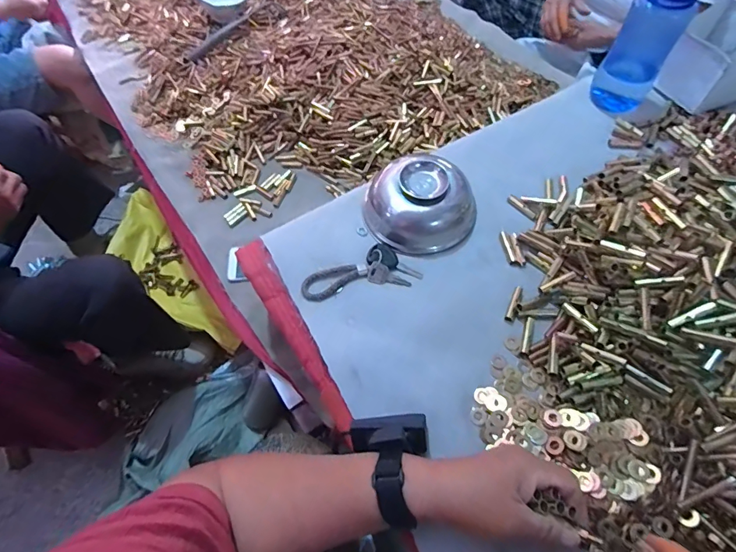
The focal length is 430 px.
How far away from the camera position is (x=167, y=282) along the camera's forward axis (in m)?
1.13

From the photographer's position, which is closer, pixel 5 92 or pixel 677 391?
pixel 677 391

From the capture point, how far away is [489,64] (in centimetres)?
99.9

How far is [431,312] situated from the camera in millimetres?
488

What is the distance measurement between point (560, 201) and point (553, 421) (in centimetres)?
27.3

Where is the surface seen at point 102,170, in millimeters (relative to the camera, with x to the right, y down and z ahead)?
(-926, -368, 1498)

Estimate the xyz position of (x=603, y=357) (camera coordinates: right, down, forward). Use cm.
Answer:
(23.5, 8.1, 43.1)

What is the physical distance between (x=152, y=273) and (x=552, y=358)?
1040mm

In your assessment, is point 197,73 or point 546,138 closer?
point 546,138

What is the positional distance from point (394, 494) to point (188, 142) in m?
0.86

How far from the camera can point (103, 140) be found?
57.05 inches

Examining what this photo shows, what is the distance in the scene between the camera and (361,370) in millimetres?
452

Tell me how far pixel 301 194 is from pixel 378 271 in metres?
0.40

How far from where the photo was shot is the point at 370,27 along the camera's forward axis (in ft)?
3.39

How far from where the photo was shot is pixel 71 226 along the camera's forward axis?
109.1cm

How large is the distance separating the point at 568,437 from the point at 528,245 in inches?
8.66

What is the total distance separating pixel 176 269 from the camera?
45.03 inches

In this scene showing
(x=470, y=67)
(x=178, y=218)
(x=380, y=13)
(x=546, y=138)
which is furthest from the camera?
(x=380, y=13)

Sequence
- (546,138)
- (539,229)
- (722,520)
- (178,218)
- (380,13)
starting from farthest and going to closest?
(380,13)
(178,218)
(546,138)
(539,229)
(722,520)

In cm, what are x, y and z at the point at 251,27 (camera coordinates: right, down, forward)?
(-30.5, -65.3, 113.0)

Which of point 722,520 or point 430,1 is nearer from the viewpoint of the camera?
point 722,520

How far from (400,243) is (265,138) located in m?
0.51

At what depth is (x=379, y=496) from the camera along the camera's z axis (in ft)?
1.14
